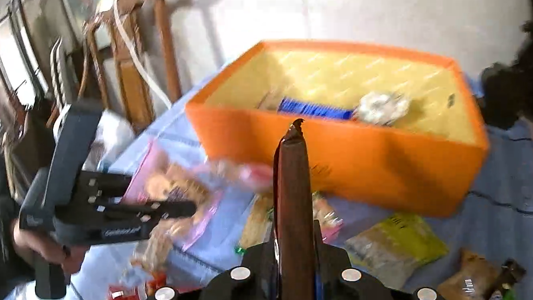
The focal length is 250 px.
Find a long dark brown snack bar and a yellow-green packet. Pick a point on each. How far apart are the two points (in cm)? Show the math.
Long dark brown snack bar: pixel (292, 212), depth ≈ 9.7 cm
Yellow-green packet: pixel (399, 244), depth ≈ 22.7 cm
Offset in the image plane ≈ 12.4 cm
Depth offset = 22.7 − 9.7 = 13.0 cm
Distance = √(offset in the image plane² + depth offset²) = √(12.4² + 13.0²) = 18.0 cm
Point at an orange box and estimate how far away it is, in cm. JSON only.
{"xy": [375, 164], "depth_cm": 23.1}
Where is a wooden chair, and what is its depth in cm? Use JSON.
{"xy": [132, 90], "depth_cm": 68.7}
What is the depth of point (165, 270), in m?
0.254
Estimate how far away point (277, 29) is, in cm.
53.3
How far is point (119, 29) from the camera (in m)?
0.523
